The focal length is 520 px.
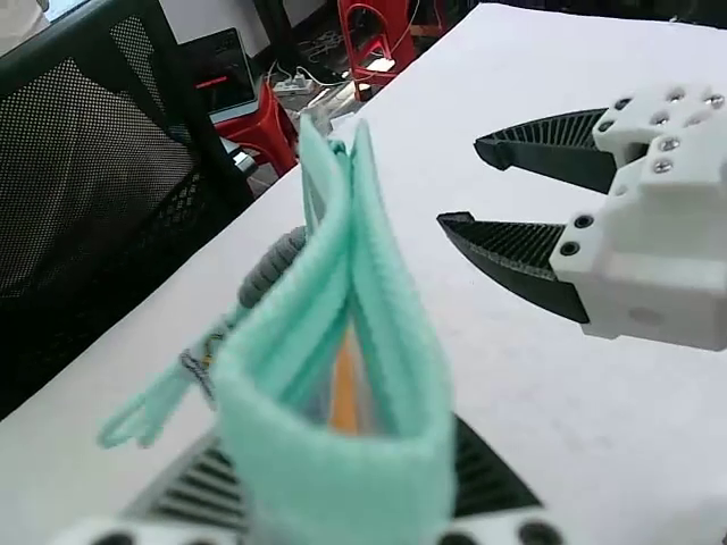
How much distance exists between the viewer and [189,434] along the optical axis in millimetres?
386

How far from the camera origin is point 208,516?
11.6 centimetres

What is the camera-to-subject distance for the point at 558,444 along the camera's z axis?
1.062 ft

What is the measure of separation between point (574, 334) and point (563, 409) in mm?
55

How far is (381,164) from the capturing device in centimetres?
49.9

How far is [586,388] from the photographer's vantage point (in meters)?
0.34

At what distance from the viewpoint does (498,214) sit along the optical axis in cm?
43.6

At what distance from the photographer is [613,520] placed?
295 millimetres

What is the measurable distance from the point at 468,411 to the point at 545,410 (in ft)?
0.16

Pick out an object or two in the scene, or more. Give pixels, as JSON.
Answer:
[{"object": "orange stationery", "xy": [345, 393]}]

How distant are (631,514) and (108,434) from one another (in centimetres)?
36.5

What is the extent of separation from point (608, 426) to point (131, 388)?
0.35m

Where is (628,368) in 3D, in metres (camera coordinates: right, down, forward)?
(0.182, 0.067, 0.341)

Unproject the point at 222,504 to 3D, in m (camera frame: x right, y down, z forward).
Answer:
(-0.030, 0.055, 0.119)

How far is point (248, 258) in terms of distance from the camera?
46.9 centimetres
